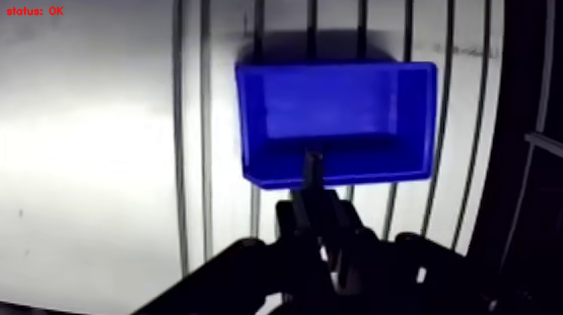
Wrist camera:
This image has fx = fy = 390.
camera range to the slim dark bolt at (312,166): 17.5 cm
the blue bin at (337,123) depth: 38.5 cm
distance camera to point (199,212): 40.0 cm
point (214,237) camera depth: 40.9 cm
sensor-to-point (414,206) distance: 42.1 cm
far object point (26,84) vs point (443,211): Point (443,211)
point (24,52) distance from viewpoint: 31.7 cm
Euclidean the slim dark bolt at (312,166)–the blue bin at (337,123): 21.7 cm
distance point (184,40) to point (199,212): 17.7 cm
